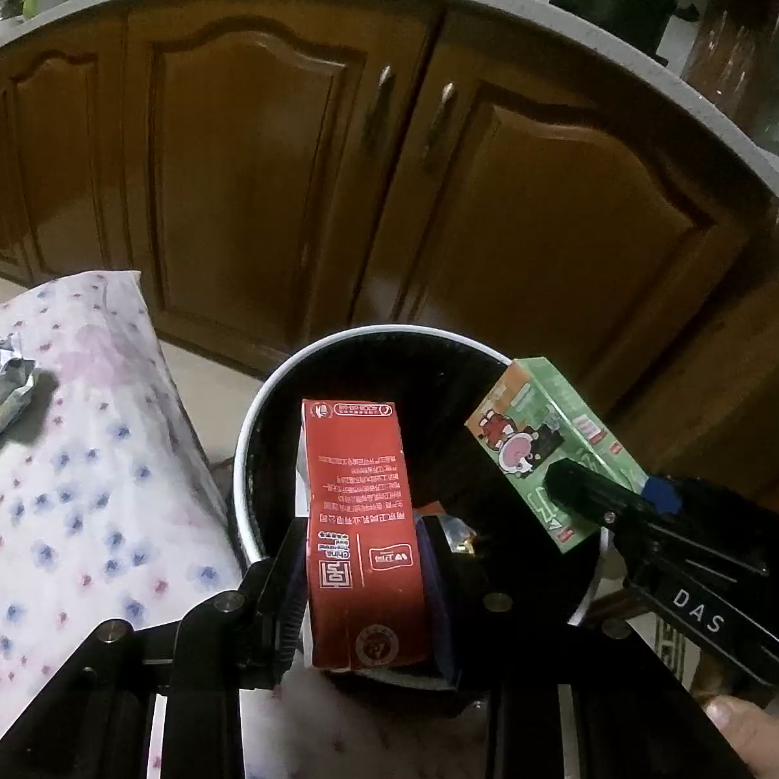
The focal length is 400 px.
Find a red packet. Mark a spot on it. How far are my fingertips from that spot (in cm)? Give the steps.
Where the fingertips would meet: at (361, 532), depth: about 13.1 cm
Red packet: at (368, 613), depth: about 9.7 cm
Ahead = object depth - fingertip depth = 9.7 - 13.1 = -3.4 cm
Right of the fingertips: about 0.2 cm
Down from the fingertips: about 1.4 cm
Straight-line distance = sqrt(ahead^2 + right^2 + down^2) = sqrt((-3.4)^2 + 0.2^2 + 1.4^2) = 3.7 cm
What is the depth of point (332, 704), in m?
0.14
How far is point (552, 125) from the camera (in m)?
0.31
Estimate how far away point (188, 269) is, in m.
0.63
